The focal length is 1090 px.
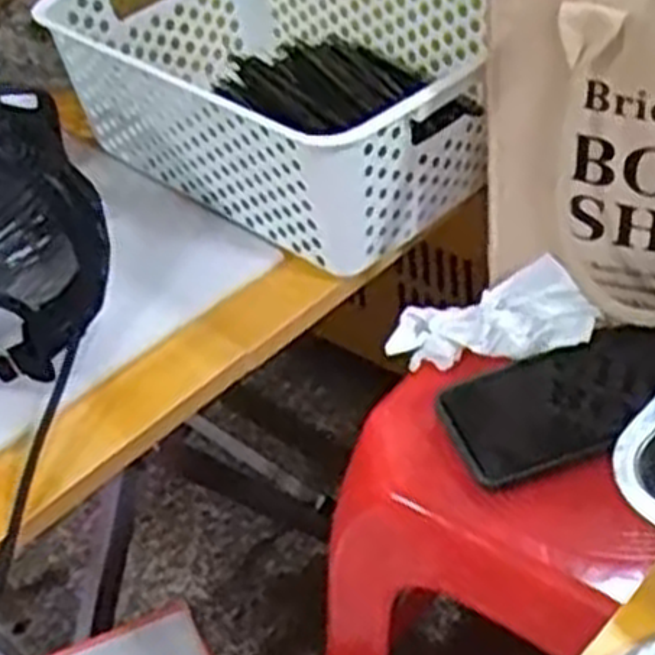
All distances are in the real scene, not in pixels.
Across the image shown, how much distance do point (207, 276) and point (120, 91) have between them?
155 mm

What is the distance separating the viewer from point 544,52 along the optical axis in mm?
591

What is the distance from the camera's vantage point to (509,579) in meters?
0.596

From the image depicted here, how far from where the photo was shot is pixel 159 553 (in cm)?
116.4

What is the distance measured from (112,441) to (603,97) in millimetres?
329

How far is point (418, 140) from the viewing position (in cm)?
65.9

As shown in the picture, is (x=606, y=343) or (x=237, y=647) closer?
(x=606, y=343)

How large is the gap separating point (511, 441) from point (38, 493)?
1.184ft

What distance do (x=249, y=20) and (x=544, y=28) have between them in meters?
0.368

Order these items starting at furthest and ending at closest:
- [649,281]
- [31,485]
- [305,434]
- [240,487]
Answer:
[305,434]
[240,487]
[649,281]
[31,485]

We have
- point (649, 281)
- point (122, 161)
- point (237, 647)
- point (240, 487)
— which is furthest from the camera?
point (240, 487)

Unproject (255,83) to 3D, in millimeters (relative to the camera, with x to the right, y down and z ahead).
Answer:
(-50, -170, 780)

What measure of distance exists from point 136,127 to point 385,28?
196 millimetres

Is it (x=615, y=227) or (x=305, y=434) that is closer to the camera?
(x=615, y=227)

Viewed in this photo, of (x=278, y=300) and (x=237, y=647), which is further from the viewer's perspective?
(x=237, y=647)

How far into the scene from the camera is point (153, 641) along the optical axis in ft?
2.812

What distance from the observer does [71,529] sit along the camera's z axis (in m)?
1.196

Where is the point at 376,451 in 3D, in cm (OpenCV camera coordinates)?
(3.0, 7.6, 66.2)

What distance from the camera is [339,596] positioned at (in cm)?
71.3

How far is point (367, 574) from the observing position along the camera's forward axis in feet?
2.258

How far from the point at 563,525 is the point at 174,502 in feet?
2.259

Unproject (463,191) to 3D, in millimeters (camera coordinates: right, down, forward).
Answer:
(89, -89, 719)

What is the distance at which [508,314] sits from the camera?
67.8 centimetres
